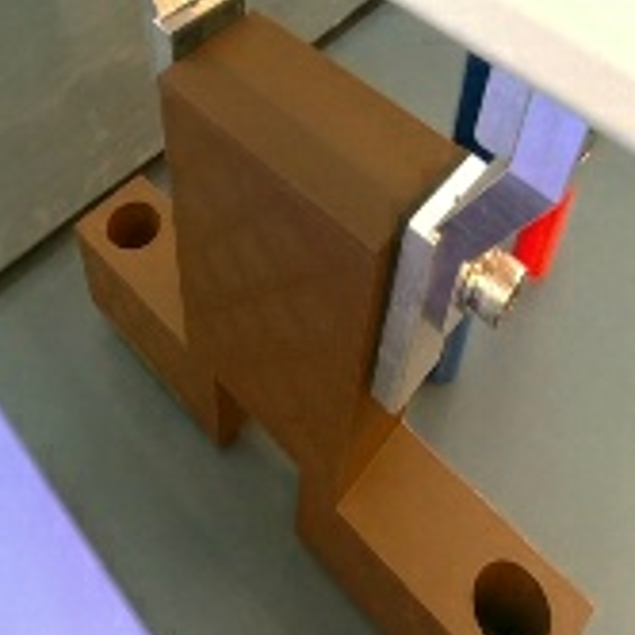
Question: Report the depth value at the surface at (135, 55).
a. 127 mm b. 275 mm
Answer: b. 275 mm

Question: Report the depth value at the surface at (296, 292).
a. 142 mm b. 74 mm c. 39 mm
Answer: a. 142 mm

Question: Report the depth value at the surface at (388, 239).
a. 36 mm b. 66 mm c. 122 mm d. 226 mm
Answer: c. 122 mm

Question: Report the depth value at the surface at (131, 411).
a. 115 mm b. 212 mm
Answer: b. 212 mm

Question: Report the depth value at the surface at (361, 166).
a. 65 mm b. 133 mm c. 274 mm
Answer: b. 133 mm

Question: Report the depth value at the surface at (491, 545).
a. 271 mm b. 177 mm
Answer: b. 177 mm

